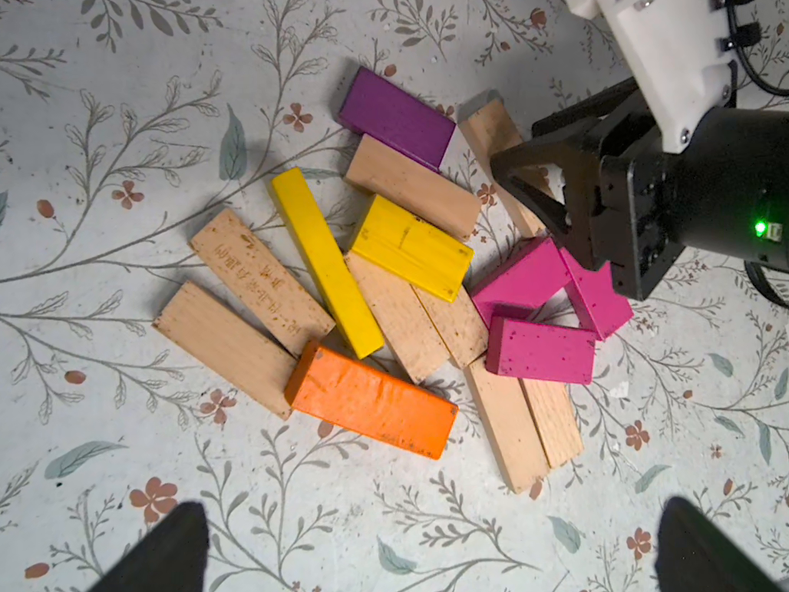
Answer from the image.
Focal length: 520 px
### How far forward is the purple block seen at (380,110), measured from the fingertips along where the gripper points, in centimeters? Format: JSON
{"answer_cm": 20.5}

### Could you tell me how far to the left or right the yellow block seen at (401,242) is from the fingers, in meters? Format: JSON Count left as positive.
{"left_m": 0.013}

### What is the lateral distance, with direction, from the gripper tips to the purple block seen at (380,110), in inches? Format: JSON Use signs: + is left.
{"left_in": 1.0}

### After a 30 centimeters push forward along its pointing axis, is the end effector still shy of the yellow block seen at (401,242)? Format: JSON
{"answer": false}

